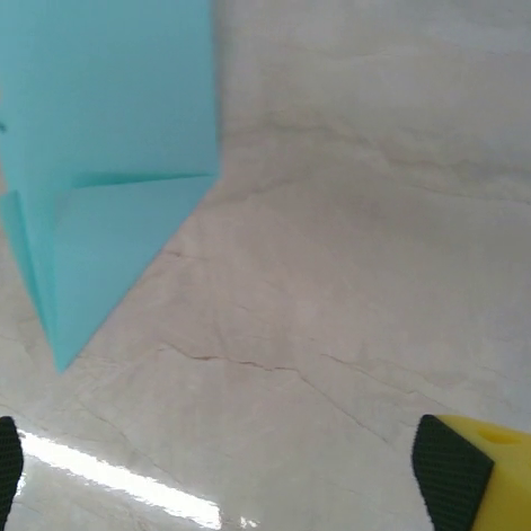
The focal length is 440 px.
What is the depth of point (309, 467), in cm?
22.4
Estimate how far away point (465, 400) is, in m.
0.224
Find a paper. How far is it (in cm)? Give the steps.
Pixel: (103, 147)
Edge pixels: (8, 186), (218, 169)
Apparent size = sqrt((218 - 8)**2 + (186 - 169)**2) = 211 px
True size ~ 10.8 cm
Distance from the camera = focal length * true size / apparent size = 440 * 10.8 / 211 = 22.5 cm
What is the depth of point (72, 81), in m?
0.209
